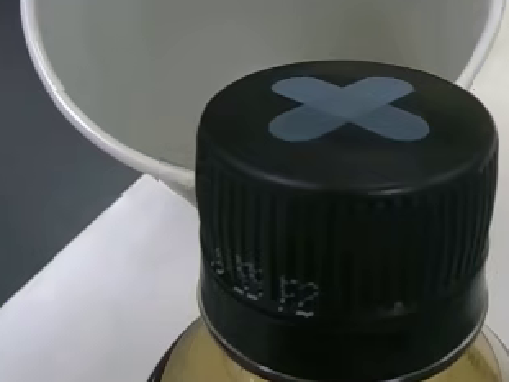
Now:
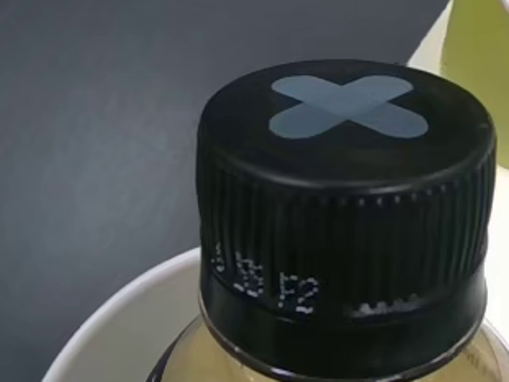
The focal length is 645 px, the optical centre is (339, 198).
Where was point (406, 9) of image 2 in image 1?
out of view
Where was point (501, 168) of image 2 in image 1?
out of view
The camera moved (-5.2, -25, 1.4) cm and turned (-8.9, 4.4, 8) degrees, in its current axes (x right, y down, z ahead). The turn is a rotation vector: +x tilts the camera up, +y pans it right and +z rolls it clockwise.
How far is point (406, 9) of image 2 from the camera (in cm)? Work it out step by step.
Match in image 1: out of view, so can't triangulate
Depth ≈ 108.5 cm
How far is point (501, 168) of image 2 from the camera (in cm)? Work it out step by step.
Match in image 1: out of view, so can't triangulate
Depth ≈ 50.1 cm
